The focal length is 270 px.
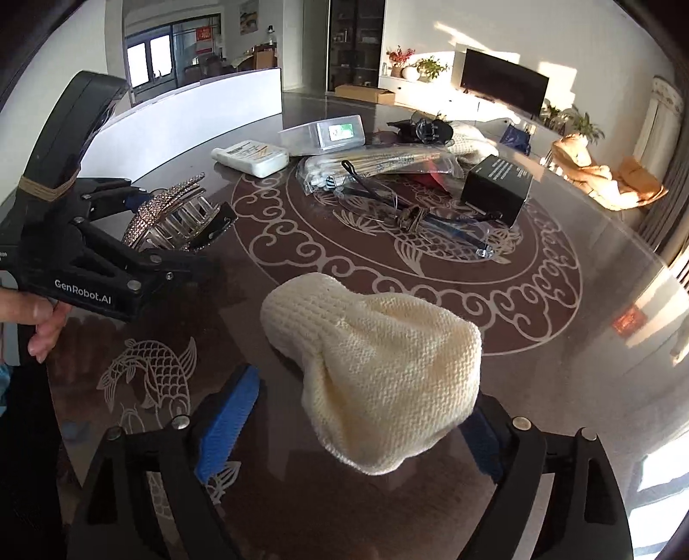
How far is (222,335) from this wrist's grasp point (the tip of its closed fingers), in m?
0.073

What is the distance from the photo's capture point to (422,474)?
9.5 cm

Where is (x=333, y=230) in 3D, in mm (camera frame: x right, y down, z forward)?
(-12, -48, 190)

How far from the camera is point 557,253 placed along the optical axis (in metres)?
0.197

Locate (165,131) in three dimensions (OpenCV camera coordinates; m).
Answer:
(-0.260, -0.232, 0.252)

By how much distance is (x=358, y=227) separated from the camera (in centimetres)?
19.3

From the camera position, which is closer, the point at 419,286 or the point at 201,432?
the point at 201,432

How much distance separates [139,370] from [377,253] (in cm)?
16.9

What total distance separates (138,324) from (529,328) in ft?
0.836

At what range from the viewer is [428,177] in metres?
0.227

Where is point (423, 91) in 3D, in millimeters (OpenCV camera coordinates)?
(775, -2154, 2095)

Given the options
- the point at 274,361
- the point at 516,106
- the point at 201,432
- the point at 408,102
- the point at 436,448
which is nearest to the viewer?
the point at 201,432

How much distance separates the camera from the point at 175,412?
0.104 metres

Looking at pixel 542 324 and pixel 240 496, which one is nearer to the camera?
pixel 240 496

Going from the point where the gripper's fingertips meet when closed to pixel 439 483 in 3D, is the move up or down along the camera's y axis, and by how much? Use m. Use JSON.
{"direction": "down", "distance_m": 0.047}

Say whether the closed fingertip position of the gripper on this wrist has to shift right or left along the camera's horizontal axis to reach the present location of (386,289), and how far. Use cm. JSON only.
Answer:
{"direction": "right", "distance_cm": 2.1}

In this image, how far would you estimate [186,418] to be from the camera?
0.069m

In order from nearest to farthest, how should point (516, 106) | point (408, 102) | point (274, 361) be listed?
point (274, 361)
point (516, 106)
point (408, 102)

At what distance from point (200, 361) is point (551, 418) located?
19.8 centimetres

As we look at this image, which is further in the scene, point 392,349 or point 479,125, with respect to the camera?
point 479,125

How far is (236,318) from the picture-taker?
0.460 ft

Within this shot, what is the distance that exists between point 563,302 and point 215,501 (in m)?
0.257

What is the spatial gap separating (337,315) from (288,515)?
0.089 m

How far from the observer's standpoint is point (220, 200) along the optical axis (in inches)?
8.45

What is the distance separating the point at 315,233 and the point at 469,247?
11.8 cm

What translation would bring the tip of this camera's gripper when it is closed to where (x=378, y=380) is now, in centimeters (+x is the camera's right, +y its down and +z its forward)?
(0.8, -1.1, -5.1)

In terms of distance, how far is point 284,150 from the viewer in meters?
0.243
